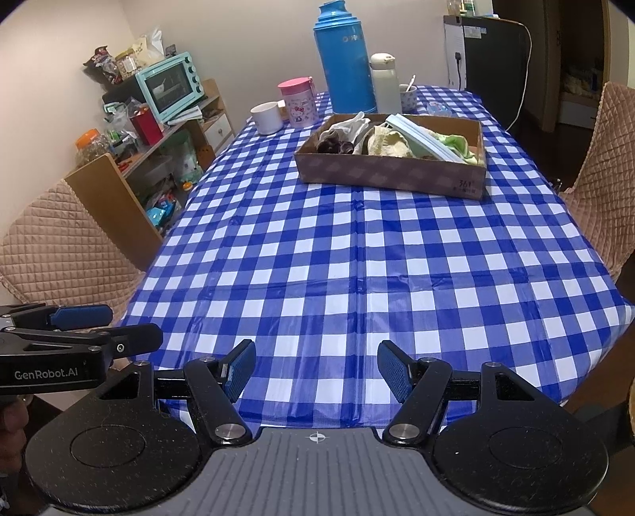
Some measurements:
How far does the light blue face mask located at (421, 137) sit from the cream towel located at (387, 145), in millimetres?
64 millimetres.
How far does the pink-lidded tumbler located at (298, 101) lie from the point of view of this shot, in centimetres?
72.4 centimetres.
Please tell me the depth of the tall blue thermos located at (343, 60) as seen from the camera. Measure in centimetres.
60.9 centimetres.
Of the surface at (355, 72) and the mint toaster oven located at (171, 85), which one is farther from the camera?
The mint toaster oven located at (171, 85).
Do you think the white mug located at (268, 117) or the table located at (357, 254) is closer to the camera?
The table.
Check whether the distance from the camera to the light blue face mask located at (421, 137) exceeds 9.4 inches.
Yes.
